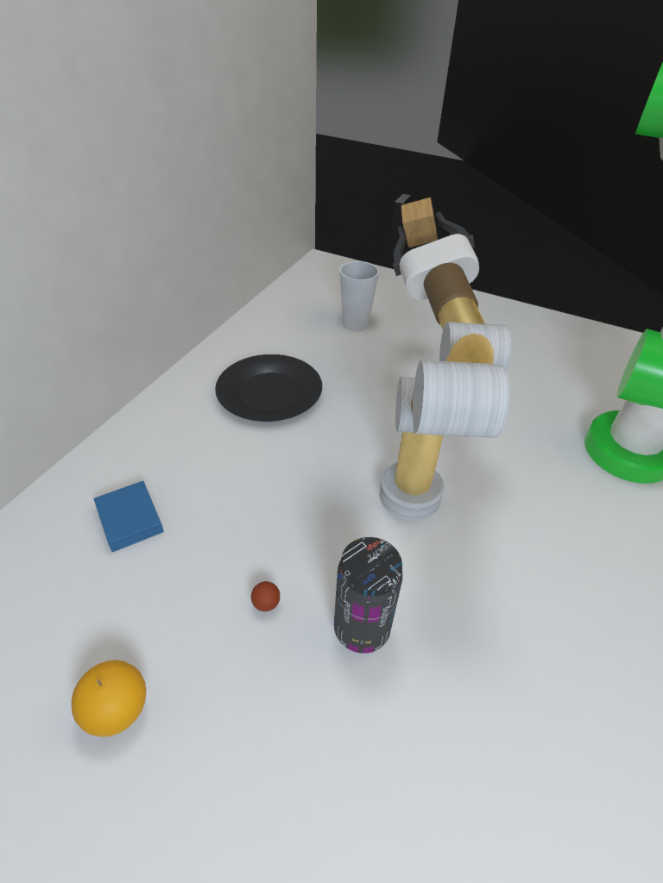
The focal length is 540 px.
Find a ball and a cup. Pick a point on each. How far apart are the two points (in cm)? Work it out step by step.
Ball: at (265, 596), depth ≈ 60.1 cm
Cup: at (357, 293), depth ≈ 97.1 cm
Difference in the image plane ≈ 45.5 cm
Depth difference = 97.1 − 60.1 = 37.0 cm
Distance = √(difference in the image plane² + depth difference²) = √(45.5² + 37.0²) = 58.6 cm
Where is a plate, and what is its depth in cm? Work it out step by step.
Position in the image: (268, 387)
Edge pixels: (215, 388), (322, 388)
Size in pixels = 322 − 215 = 107 px
Actual size ≈ 17.5 cm
Depth = focal length × actual size / size in pixels = 540 × 17.5 / 107 = 88.3 cm
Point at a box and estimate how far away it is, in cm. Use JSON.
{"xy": [128, 516], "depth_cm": 68.8}
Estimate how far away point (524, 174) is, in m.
3.92
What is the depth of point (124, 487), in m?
0.72
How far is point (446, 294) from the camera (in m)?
0.68
